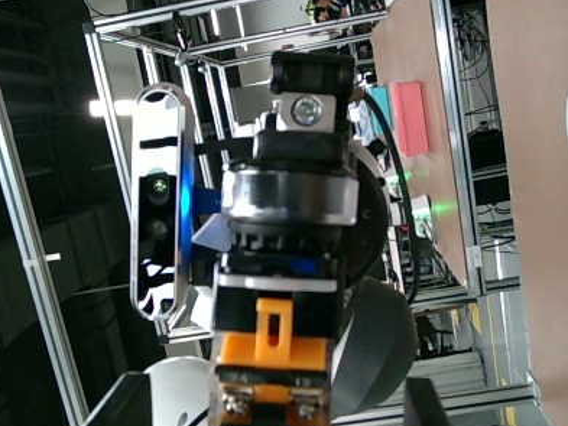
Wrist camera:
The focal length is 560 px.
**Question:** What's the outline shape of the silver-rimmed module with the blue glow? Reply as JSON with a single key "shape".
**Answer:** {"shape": "elongated rounded rectangle"}

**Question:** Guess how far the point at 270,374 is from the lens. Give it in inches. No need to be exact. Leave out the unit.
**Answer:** 8

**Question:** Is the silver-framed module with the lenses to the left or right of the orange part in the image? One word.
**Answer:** Left

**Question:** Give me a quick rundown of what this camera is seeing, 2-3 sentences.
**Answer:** A robot arm assembly fills the middle of the view, with black, silver and orange parts and a silver-framed module with lenses mounted on its left. Around it is a metal-profile frame, with dark panels on the left and light brown table surfaces on the right. The view looks rotated sideways, and cables and other gear are visible in the background.

